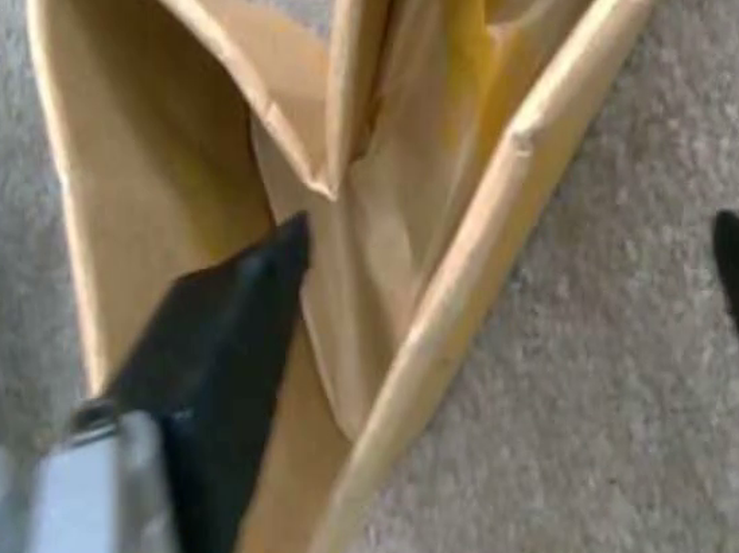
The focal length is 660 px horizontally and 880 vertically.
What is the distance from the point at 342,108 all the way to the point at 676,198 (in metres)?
0.075

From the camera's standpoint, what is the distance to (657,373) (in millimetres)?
135

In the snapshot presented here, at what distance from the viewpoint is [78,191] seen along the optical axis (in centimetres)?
11.1

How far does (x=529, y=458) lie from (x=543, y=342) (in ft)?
0.068

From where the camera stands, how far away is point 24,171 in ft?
0.946

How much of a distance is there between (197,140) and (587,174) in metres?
0.085

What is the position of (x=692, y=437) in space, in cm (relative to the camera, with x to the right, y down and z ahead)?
(6.8, 2.6, 13.0)

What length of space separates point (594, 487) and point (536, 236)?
45mm

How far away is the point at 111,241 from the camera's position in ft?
0.373

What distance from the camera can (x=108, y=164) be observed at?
117 millimetres

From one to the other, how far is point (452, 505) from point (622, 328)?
0.175 feet

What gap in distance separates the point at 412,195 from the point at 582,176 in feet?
0.132

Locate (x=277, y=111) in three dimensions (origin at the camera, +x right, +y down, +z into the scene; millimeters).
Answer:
(-15, -21, 114)

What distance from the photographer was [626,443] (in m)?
0.138

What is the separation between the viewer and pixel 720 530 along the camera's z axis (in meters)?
0.126

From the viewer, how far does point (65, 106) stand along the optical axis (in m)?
0.112

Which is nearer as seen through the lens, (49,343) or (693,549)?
(693,549)

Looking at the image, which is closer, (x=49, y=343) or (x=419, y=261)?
(x=419, y=261)

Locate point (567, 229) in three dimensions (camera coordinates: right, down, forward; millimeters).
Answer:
(46, -8, 148)

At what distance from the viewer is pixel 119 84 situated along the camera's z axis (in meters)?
0.123
